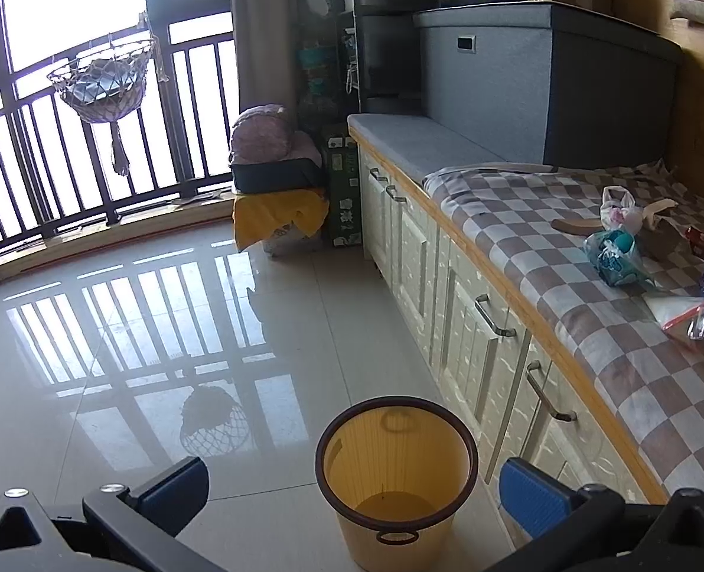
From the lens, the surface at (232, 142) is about 148.5 centimetres away.
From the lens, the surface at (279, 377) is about 114.8 centimetres away.
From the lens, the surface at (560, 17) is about 61.2 centimetres away.
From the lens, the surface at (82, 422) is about 102.9 centimetres away.
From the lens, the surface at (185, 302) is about 150.9 centimetres away.
